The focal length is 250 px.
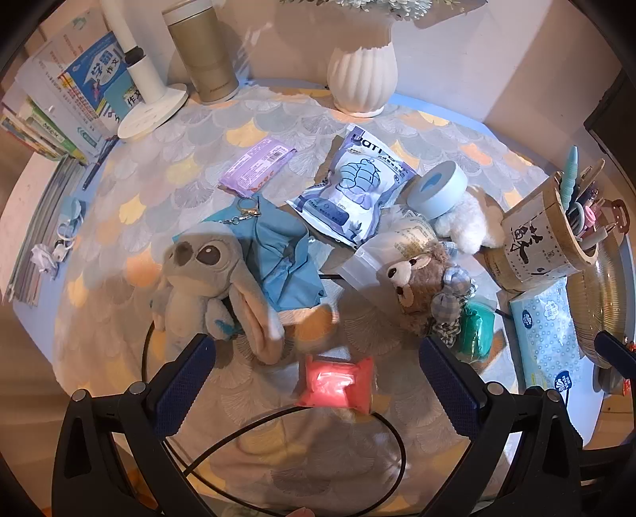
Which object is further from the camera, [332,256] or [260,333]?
[332,256]

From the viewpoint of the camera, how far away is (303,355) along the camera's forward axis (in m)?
0.202

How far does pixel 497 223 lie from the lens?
0.195 meters

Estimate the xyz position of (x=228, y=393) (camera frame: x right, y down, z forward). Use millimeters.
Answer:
(-79, 117, 190)

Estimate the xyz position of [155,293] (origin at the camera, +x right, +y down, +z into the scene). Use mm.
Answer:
(-138, 25, 177)

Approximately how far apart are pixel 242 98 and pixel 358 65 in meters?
0.188

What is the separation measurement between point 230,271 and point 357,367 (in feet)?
0.406

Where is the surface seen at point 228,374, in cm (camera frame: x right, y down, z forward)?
(-7.9, 9.9, 19.6)

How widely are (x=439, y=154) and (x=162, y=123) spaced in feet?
1.337

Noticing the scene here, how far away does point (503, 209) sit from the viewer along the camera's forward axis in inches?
9.43

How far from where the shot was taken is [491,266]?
215 millimetres

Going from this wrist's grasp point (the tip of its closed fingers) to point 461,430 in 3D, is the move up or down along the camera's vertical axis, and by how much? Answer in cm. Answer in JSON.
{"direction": "down", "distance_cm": 2.4}

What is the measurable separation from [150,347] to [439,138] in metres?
0.432

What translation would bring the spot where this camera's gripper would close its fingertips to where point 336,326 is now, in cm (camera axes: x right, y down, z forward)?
(1.8, 1.9, 7.8)

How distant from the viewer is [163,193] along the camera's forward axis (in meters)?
0.249

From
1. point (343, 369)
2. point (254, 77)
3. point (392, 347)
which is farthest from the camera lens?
point (254, 77)

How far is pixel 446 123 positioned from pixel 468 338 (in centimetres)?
30.9

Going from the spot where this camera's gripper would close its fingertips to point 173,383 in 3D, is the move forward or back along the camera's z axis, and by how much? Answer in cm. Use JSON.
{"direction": "back", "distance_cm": 6.2}

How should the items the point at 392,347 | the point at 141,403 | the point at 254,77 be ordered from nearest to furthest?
the point at 141,403, the point at 392,347, the point at 254,77

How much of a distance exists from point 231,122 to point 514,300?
1.338 feet

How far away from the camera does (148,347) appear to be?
0.200 m

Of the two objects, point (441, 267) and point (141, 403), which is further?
point (441, 267)

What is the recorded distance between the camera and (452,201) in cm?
18.3

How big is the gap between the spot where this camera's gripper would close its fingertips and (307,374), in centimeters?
7.0

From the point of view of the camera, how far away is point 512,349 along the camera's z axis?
19.3 centimetres

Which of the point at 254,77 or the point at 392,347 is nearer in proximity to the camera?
the point at 392,347

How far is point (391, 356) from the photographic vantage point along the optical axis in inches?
7.88
